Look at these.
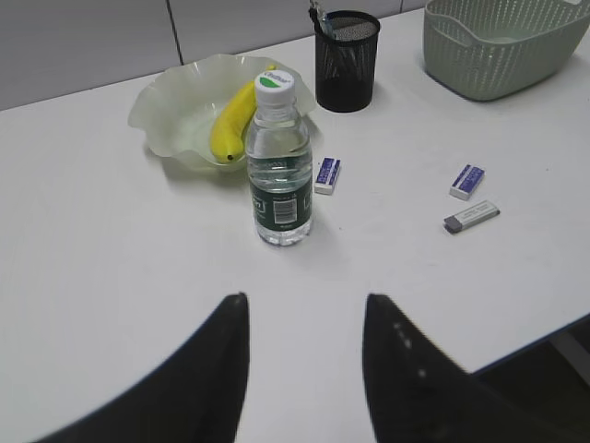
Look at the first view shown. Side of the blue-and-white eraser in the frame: right.
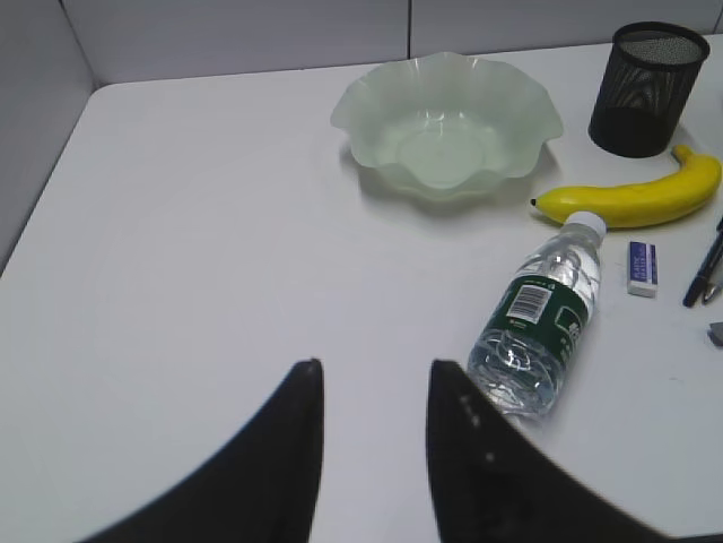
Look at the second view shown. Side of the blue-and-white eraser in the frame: right.
